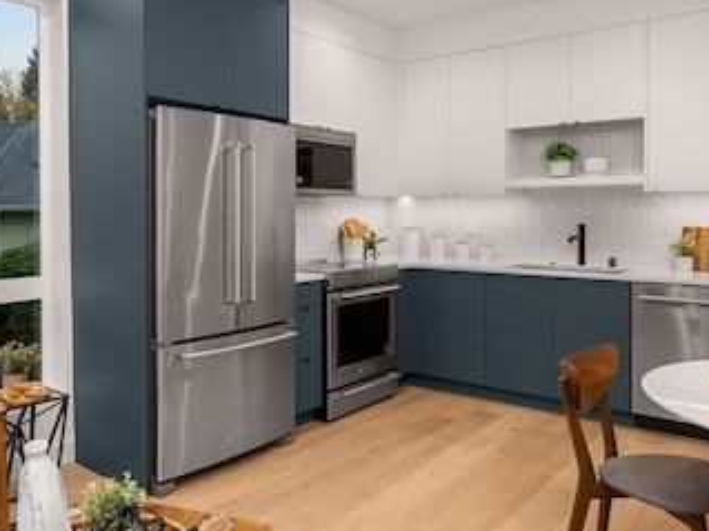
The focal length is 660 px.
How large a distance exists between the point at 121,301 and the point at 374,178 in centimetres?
246

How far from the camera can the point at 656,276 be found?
13.2ft

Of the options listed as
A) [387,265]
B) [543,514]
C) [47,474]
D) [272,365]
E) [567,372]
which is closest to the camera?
[47,474]

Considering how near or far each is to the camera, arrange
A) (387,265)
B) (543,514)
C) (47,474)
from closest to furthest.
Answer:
(47,474), (543,514), (387,265)

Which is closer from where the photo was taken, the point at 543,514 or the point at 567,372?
the point at 567,372

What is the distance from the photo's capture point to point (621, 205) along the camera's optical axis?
15.3 ft

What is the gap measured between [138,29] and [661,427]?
12.0 ft

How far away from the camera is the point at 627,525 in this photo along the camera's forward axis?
2.93 m

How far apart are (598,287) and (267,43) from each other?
8.15 ft

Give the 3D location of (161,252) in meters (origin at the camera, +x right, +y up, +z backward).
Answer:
(-0.91, 0.07, -3.12)

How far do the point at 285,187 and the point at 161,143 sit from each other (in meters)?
0.84

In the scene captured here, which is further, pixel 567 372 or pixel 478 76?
pixel 478 76

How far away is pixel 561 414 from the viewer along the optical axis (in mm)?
4391

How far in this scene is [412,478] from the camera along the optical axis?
133 inches

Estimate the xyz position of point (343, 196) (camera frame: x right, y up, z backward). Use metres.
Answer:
(-0.09, 0.53, -4.97)

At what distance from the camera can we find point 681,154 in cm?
413

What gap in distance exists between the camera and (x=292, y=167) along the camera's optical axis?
3772 millimetres

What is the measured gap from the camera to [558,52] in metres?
4.55

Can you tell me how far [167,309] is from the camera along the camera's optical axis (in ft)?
10.4

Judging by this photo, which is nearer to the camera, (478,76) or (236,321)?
(236,321)

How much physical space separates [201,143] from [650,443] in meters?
3.00

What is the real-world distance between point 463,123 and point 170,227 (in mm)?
2709

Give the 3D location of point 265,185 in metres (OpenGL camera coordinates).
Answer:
(-0.49, 0.44, -3.59)
